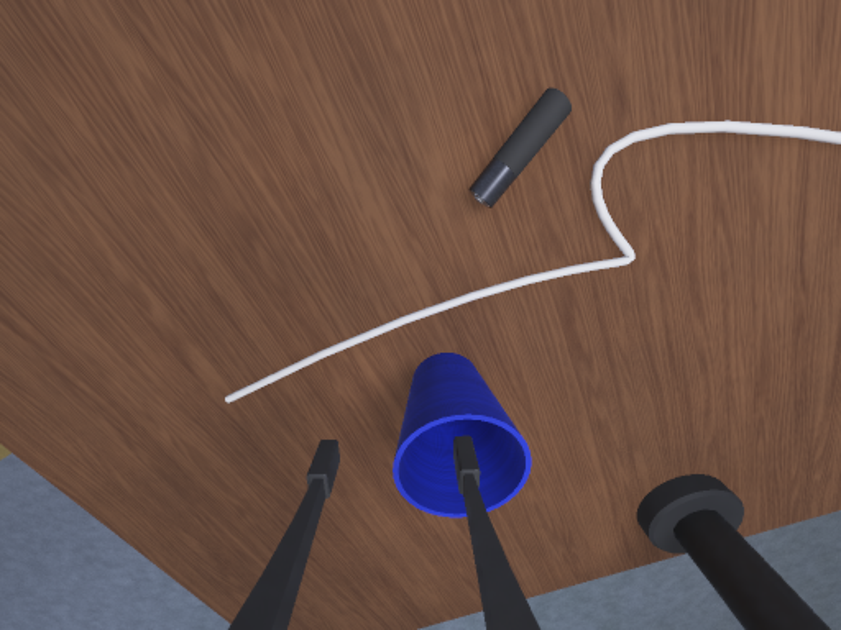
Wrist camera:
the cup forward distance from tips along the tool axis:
2.1 inches.
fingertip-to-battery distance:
6.8 inches.
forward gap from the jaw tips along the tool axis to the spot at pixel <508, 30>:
3.5 inches.
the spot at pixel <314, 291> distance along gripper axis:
3.7 inches.
